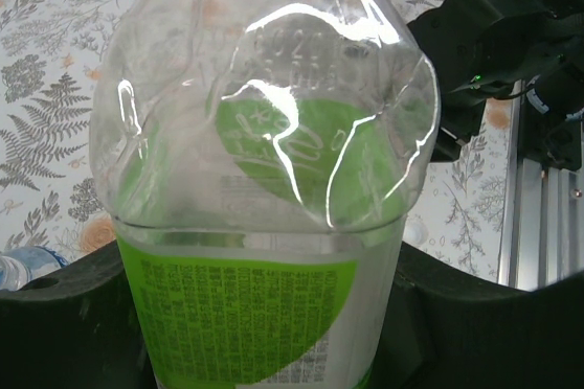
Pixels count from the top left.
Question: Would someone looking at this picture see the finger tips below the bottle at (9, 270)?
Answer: No.

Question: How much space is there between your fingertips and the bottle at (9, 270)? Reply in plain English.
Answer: The bottle at (9, 270) is located 183 millimeters from the end effector's fingertips.

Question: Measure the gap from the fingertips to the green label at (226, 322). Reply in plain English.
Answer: The separation between the fingertips and the green label at (226, 322) measures 84 millimeters.

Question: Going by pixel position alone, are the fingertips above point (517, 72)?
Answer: No.

